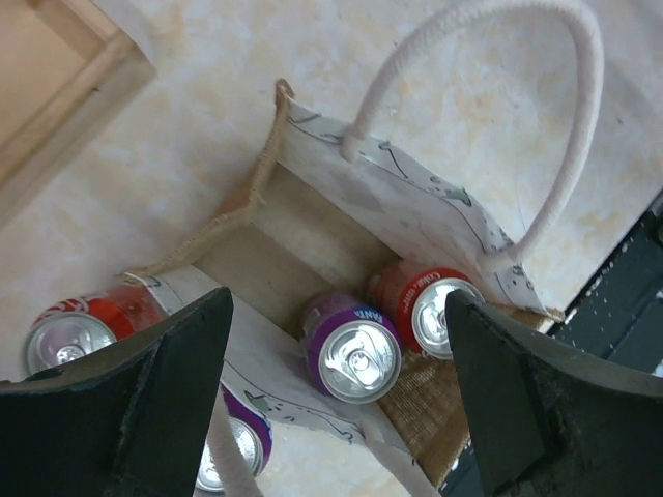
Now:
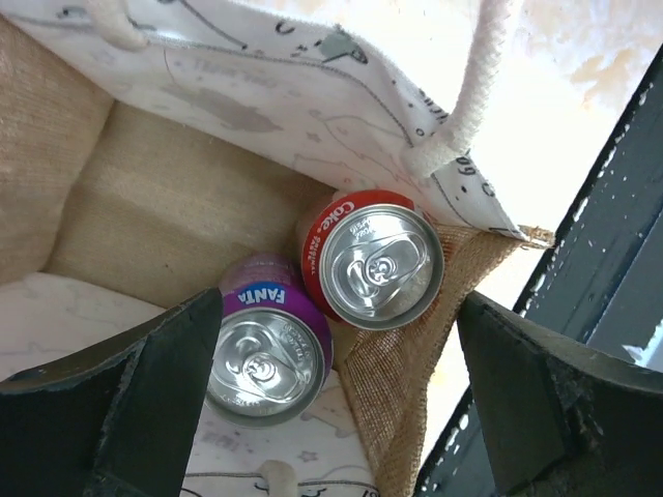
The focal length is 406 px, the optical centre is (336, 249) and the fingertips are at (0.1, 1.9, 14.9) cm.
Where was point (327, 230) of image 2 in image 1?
[422, 287]
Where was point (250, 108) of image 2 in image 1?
[375, 196]
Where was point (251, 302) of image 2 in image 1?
[363, 317]
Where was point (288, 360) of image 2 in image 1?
[378, 361]
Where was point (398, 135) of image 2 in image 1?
[474, 243]
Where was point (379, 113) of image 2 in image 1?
[465, 229]
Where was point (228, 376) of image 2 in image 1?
[338, 360]
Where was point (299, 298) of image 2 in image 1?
[390, 324]
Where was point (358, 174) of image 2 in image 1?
[424, 253]
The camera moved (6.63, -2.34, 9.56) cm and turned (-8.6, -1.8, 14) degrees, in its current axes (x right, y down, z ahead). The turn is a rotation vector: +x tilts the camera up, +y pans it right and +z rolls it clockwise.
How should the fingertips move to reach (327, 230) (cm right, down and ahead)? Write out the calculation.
Same point in image 1: (422, 287)
Lens distortion: small
Without the rotation = (422, 287) rotated by (8.6, 1.8, -14) degrees = (435, 203)
Parallax in x = 435 - 327 = 108 px
Pixels from centre = 435 - 336 = 99 px
Depth = (focal length × move right - pixels from centre × move ahead) / parallax = (406 × 6.63 - 99 × 9.56) / 108 = (2691.78 - 946.44) / 108 = 1745.34 / 108 = 16.2 cm
Right of the camera = (x - centre x) × depth / focal length = (327 - 336) × 16.2 / 406 = -0.4 cm
Down from the camera = (y - centre y) × depth / focal length = (230 - 249) × 16.2 / 406 = -0.8 cm
Offset = (right, down, depth) - fingertips = (-0.4, -0.8, 16.2) - (0.1, 1.9, 14.9) = (-0.5, -2.7, 1.3) cm
Would closing now pinch that exact spot? no
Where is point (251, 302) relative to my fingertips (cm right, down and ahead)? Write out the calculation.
Same point in image 1: (363, 317)
Lens distortion: small
Without the rotation = (363, 317) rotated by (8.6, 1.8, -14) degrees = (383, 246)
Parallax in x = 383 - 251 = 132 px
Pixels from centre = 383 - 336 = 47 px
Depth = (focal length × move right - pixels from centre × move ahead) / parallax = (406 × 6.63 - 47 × 9.56) / 132 = (2691.78 - 449.32) / 132 = 2242.46 / 132 = 17.0 cm
Right of the camera = (x - centre x) × depth / focal length = (251 - 336) × 17.0 / 406 = -3.6 cm
Down from the camera = (y - centre y) × depth / focal length = (302 - 249) × 17.0 / 406 = 2.2 cm
Offset = (right, down, depth) - fingertips = (-3.6, 2.2, 17.0) - (0.1, 1.9, 14.9) = (-3.7, 0.3, 2.1) cm
Would closing now pinch that exact spot? maybe
